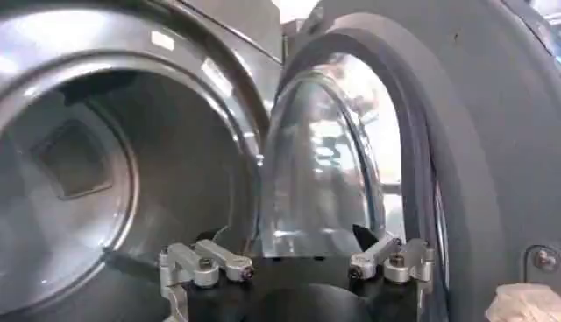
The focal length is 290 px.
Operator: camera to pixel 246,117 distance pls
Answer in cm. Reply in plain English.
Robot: The distance from the camera to pixel 246,117 is 57.8 centimetres.
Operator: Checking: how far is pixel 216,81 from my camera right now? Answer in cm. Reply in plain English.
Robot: In this image, the depth of pixel 216,81 is roughly 51.1 centimetres.
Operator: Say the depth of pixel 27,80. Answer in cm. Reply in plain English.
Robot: From the viewpoint of this photo, pixel 27,80 is 29.1 centimetres away.
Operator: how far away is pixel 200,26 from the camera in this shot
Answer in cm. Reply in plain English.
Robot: The depth of pixel 200,26 is 45.9 centimetres.
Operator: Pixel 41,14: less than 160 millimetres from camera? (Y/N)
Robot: N.
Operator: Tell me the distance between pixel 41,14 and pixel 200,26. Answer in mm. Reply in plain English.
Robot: Between pixel 41,14 and pixel 200,26, the distance is 211 millimetres.
